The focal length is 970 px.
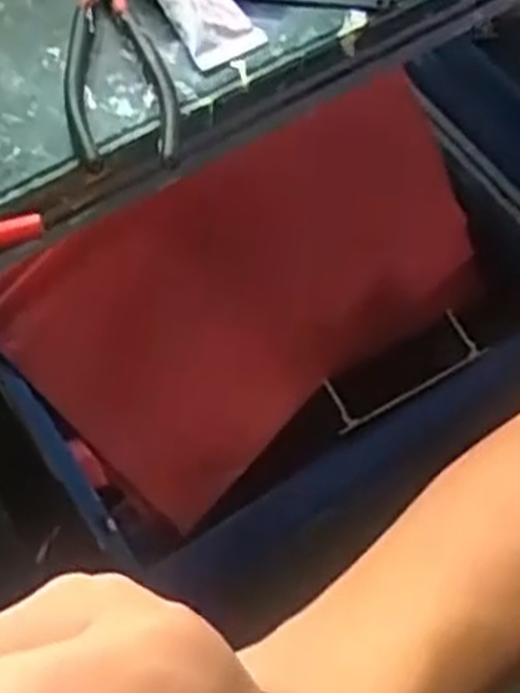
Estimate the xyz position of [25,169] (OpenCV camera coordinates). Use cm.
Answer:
(-10.4, -7.9, 42.1)

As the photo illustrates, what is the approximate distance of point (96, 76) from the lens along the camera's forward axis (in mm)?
459

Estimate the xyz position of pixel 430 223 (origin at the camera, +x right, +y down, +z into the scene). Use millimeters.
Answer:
(176, -128, 1019)

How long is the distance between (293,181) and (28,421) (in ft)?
1.105

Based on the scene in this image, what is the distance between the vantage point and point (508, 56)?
1.160 metres

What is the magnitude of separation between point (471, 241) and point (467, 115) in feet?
0.700

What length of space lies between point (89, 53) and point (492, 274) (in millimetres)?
634

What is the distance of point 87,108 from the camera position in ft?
1.451

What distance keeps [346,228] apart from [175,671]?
32.11 inches

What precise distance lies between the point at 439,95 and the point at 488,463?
872mm

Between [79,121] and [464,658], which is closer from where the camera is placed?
[464,658]

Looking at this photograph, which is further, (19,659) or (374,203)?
(374,203)

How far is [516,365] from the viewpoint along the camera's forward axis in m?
0.889

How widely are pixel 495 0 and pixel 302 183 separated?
1.345 feet

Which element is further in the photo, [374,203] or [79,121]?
[374,203]

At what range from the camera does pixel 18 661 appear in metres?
0.186

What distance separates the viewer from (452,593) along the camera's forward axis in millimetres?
299

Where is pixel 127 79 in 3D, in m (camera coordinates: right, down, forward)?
(-0.063, -0.127, 0.453)

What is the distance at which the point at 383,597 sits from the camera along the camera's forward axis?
11.96 inches

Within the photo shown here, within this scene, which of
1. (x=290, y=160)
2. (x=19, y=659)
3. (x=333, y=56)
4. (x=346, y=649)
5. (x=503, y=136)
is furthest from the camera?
(x=503, y=136)

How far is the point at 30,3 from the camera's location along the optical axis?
1.560 ft

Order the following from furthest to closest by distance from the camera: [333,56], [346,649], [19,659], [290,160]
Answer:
[290,160] > [333,56] > [346,649] > [19,659]

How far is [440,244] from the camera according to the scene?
40.51 inches
